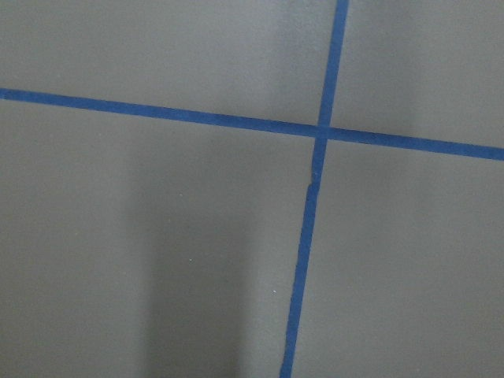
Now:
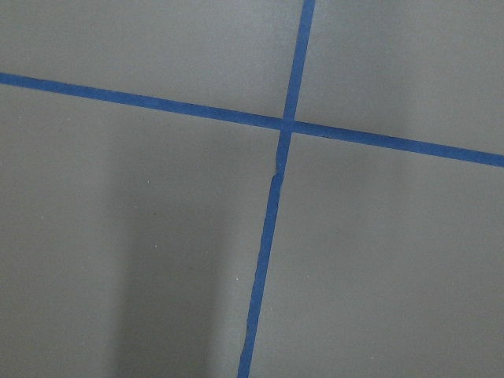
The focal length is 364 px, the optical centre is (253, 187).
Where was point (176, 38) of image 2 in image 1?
[205, 48]
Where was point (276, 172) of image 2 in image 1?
[311, 181]
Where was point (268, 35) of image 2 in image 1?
[299, 40]
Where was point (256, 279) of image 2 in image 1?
[294, 292]
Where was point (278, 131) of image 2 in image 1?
[313, 139]
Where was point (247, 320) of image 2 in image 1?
[286, 333]
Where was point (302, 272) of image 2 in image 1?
[342, 284]
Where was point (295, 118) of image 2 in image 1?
[331, 125]
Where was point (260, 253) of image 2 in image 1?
[297, 265]
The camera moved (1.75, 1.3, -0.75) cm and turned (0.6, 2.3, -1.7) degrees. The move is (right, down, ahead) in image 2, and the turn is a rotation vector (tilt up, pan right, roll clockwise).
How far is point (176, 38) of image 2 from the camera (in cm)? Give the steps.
Same point in image 1: (205, 48)
Lens distortion: small
With the camera's turn undone = (205, 48) rotated by (-0.6, -2.3, 1.7) degrees = (194, 50)
Disparity in x = 194 - 176 = 18 px
Pixels from centre = 194 - 253 = -59 px
Depth = (focal length · move right - pixels from centre · move ahead) / disparity = (364 · 1.75 - (-59) · (-0.75)) / 18 = (637 - 44.25) / 18 = 592.75 / 18 = 32.9 cm
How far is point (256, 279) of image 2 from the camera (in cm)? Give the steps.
Same point in image 1: (294, 292)
Lens distortion: small
With the camera's turn undone = (294, 292) rotated by (-0.6, -2.3, 1.7) degrees = (276, 297)
Disparity in x = 276 - 256 = 20 px
Pixels from centre = 276 - 253 = 23 px
Depth = (focal length · move right - pixels from centre · move ahead) / disparity = (364 · 1.75 - 23 · (-0.75)) / 20 = (637 - (-17.25)) / 20 = 654.25 / 20 = 32.7 cm
